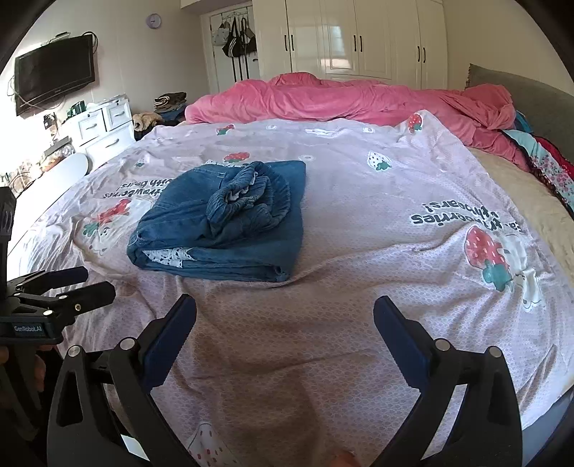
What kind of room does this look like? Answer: It looks like a bedroom, with a large bed filling most of the view.
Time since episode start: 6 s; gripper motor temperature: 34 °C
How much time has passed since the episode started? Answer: 6 seconds have passed since the episode started.
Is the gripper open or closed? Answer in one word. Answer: Open
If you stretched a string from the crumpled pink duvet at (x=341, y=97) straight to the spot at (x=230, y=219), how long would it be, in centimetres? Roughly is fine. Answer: Straight-line distance, the crumpled pink duvet at (x=341, y=97) to the spot at (x=230, y=219): 74 centimeters.
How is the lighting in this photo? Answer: The room is brightly and fairly evenly lit.
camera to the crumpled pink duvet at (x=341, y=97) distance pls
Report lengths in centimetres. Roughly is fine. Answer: From where the picture was taken, the crumpled pink duvet at (x=341, y=97) is about 68 centimeters away.
